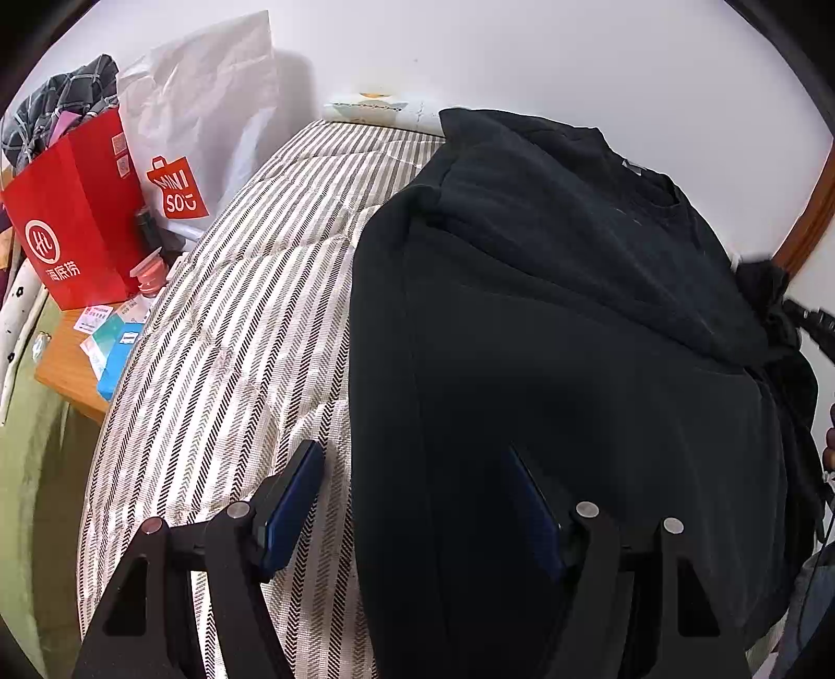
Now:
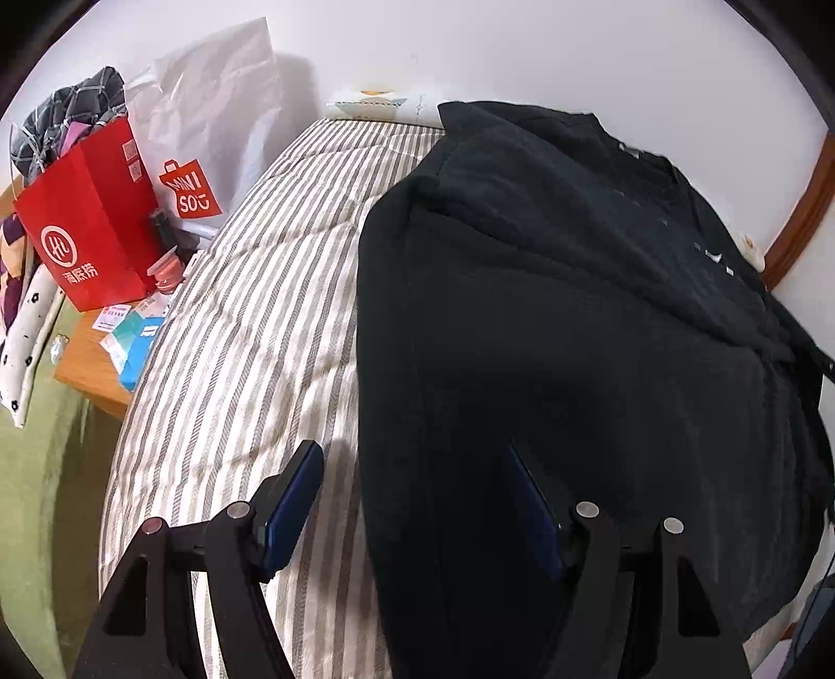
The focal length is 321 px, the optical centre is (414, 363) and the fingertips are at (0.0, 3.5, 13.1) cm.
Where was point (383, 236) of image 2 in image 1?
[380, 246]
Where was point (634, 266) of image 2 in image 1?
[634, 284]
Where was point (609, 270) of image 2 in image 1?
[608, 292]
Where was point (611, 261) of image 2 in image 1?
[611, 284]
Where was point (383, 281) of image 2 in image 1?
[380, 291]
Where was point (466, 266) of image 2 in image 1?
[465, 281]
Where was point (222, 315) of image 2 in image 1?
[202, 331]
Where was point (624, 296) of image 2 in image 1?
[623, 322]
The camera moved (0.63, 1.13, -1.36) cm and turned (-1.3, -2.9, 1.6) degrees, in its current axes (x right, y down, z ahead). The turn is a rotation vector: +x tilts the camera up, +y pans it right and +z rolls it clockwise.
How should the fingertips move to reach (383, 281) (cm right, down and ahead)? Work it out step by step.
In image 1: (380, 291)
Lens distortion: too large to triangulate
Depth by eye ≈ 14.6 cm
Right of the camera = (x - centre x) · depth / focal length = (383 - 414) · 14.6 / 321 = -1.4 cm
Down from the camera = (y - centre y) · depth / focal length = (281 - 363) · 14.6 / 321 = -3.7 cm
Offset = (right, down, depth) - fingertips = (-1.4, -3.7, 14.6) - (0.0, 3.5, 13.1) = (-1.4, -7.2, 1.5) cm
Between the fingers? no
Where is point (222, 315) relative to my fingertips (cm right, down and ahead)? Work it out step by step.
In image 1: (202, 331)
Lens distortion: too large to triangulate
Depth by eye ≈ 15.5 cm
Right of the camera ≈ -10.7 cm
Down from the camera ≈ -2.7 cm
Offset = (right, down, depth) - fingertips = (-10.7, -2.7, 15.5) - (0.0, 3.5, 13.1) = (-10.7, -6.2, 2.4) cm
Between the fingers? no
